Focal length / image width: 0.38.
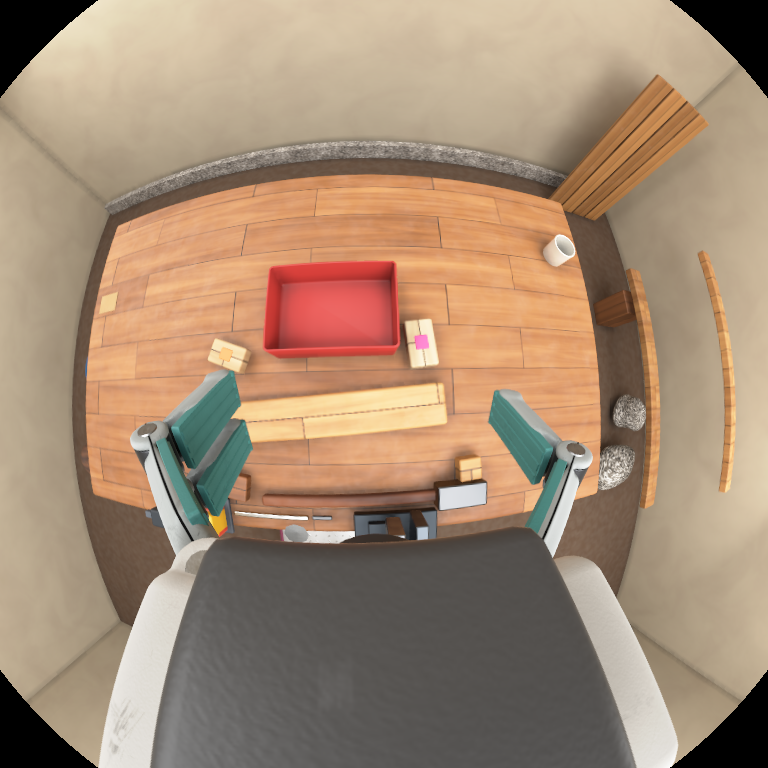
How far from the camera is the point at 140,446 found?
6.5 cm

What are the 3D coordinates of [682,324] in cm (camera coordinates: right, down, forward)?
(190.1, -37.9, 110.0)

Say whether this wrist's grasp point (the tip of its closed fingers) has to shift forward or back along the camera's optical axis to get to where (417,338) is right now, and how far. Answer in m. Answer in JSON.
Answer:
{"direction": "forward", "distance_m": 0.452}

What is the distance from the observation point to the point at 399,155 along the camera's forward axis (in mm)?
1467

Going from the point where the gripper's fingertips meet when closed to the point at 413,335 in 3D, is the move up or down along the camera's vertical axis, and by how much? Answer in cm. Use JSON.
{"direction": "up", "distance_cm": 11.2}

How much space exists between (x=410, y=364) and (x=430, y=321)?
102mm

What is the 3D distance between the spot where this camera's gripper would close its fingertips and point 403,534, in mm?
403

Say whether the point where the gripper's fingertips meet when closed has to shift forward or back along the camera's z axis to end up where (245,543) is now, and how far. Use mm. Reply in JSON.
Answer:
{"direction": "back", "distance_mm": 112}

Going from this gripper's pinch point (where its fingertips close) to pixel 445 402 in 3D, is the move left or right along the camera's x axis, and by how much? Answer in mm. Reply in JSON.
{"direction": "right", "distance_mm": 137}

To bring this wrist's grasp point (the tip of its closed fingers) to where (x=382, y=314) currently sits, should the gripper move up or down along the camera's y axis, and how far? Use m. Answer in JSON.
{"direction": "up", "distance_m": 0.164}

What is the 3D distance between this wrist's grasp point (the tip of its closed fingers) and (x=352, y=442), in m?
0.481

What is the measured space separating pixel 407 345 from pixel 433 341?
2.17 inches

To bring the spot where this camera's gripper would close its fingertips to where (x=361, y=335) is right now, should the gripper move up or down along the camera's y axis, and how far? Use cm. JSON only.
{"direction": "up", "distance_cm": 11.6}

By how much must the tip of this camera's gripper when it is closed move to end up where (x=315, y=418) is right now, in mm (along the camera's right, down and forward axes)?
(-132, 58, 442)

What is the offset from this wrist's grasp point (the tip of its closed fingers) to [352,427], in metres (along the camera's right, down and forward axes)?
(-0.056, 0.076, 0.445)

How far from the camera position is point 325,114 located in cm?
114.6

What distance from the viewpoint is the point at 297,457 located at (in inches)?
23.08

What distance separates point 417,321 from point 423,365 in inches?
3.67

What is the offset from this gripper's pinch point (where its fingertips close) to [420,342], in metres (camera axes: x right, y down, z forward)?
(0.082, -0.097, 0.452)

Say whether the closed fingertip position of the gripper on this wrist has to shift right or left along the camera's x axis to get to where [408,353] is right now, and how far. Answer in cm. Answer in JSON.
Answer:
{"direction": "right", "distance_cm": 5.8}
